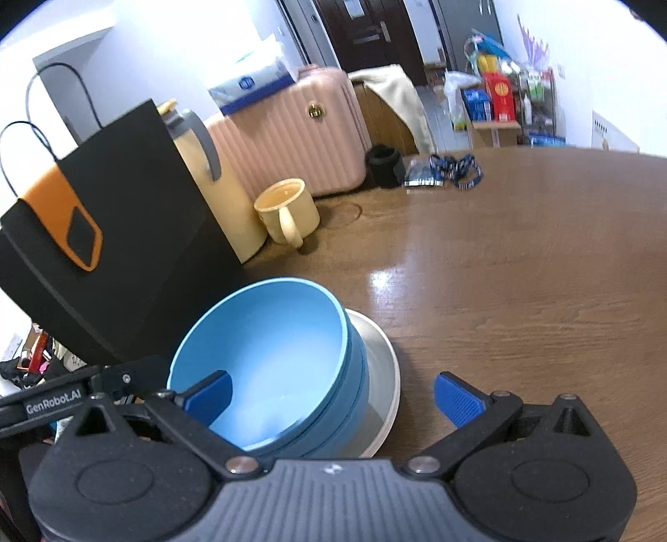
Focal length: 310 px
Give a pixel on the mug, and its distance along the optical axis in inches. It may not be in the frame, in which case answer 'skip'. 288,212, 18.2 inches
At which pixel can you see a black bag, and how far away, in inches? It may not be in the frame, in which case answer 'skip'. 116,217, 10.4 inches
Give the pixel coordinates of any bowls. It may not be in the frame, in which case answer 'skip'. 271,355
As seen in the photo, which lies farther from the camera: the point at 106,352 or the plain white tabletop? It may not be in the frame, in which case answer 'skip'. skip
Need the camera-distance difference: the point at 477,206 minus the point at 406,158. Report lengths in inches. approximately -6.7 inches
